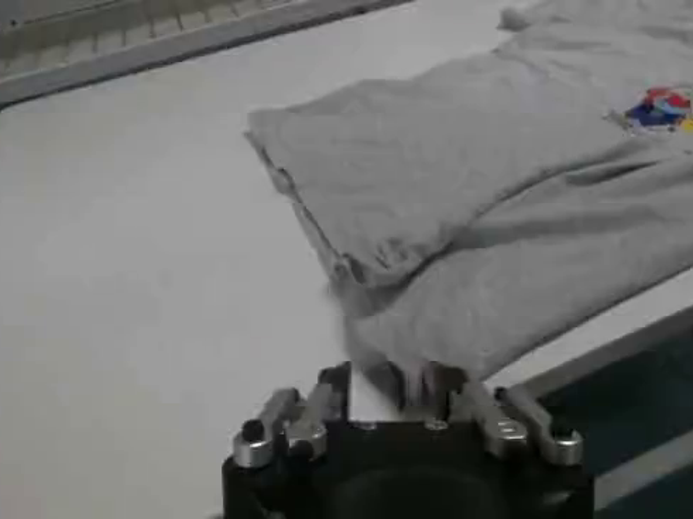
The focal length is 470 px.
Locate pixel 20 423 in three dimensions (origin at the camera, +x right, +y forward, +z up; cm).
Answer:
(-17.5, 25.4, -8.9)

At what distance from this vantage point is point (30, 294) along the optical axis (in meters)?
0.332

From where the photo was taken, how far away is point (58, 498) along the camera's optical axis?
22.2cm

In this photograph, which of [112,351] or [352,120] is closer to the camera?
[112,351]

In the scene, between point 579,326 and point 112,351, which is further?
point 112,351

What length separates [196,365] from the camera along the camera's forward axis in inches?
10.41

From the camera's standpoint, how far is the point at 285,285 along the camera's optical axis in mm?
300

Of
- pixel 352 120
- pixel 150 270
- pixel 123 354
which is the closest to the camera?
pixel 123 354

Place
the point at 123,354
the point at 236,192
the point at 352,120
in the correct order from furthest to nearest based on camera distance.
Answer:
the point at 352,120
the point at 236,192
the point at 123,354

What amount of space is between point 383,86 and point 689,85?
10.93 inches

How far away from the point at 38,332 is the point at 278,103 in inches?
12.21

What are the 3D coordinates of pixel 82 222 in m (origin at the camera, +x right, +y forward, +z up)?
(-0.215, 0.387, 0.030)

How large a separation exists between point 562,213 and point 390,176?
12.9 centimetres

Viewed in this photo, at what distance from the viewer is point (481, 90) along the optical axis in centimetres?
44.4

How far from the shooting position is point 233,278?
0.311m

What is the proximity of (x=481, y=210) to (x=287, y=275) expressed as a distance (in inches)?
5.45

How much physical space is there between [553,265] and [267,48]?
0.498m

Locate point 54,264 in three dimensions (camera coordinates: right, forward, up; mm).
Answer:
(-216, 352, -4)

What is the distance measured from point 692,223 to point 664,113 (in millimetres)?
135

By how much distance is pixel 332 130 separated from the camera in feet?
1.412

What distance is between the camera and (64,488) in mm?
225

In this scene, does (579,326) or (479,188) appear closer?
(579,326)

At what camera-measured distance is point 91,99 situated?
58.3cm
